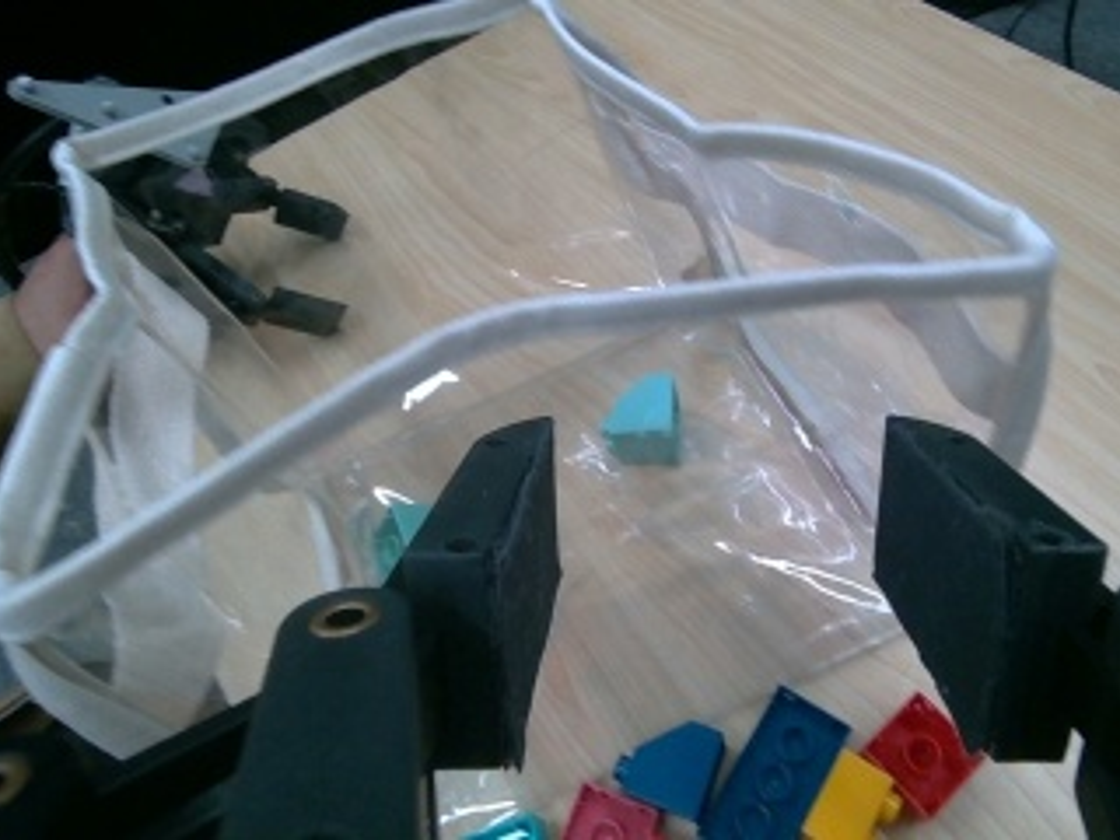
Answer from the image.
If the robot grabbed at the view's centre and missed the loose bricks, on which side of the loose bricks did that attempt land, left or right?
left
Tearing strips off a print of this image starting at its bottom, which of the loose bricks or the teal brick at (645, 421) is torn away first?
the loose bricks
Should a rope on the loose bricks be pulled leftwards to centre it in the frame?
yes
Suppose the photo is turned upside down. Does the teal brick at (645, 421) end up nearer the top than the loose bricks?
no
